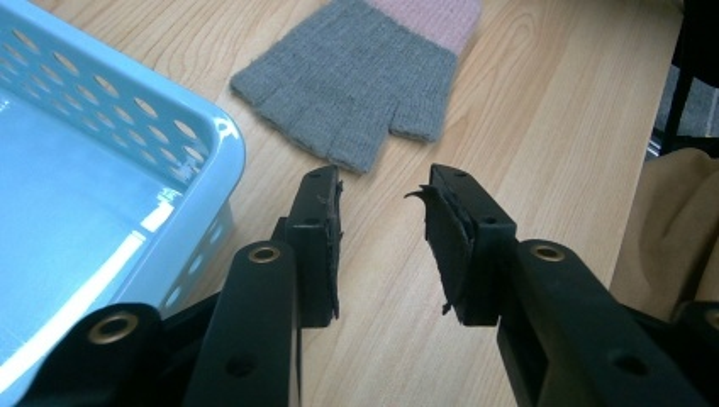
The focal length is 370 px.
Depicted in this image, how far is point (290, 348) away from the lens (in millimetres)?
54

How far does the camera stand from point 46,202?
0.17 metres

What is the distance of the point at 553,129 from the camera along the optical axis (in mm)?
243

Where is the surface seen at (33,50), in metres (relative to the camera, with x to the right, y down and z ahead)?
(-0.111, -0.052, 0.125)

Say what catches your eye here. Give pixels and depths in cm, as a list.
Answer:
- basket (102, 170): 17.6 cm

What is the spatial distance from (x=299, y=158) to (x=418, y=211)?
7.1cm

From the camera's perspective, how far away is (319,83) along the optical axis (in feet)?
0.70

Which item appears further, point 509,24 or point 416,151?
point 509,24

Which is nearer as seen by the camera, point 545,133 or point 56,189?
point 56,189

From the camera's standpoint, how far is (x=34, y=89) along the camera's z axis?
15.8 centimetres

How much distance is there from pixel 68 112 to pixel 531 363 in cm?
20.0

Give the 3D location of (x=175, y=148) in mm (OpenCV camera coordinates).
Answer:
(-69, -21, 137)

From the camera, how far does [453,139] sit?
0.737 ft

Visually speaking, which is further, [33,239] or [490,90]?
[490,90]

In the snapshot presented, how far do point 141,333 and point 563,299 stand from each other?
2.70 inches

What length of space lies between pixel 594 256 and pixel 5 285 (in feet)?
0.96

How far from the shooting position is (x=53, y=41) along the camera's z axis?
11.2cm

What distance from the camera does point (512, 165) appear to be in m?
0.23
